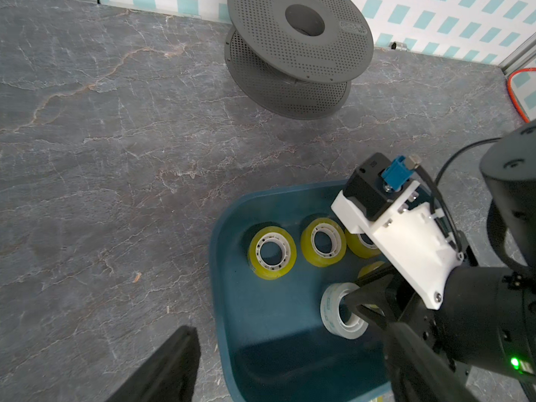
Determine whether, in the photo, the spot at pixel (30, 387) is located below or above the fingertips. below
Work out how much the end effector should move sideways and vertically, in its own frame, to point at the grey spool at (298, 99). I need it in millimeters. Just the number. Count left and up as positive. -16, 41
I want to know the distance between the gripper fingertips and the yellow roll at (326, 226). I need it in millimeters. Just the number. 196
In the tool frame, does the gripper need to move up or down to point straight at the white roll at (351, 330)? down
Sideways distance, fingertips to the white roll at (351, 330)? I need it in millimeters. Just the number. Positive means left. -61
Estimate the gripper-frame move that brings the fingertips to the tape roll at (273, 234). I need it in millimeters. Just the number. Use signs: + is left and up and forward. 15, -63, 157
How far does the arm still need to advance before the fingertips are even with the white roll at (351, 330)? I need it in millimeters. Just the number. 100
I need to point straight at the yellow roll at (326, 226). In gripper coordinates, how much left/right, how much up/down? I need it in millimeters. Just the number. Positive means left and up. -44, -68
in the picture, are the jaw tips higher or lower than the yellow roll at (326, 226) lower
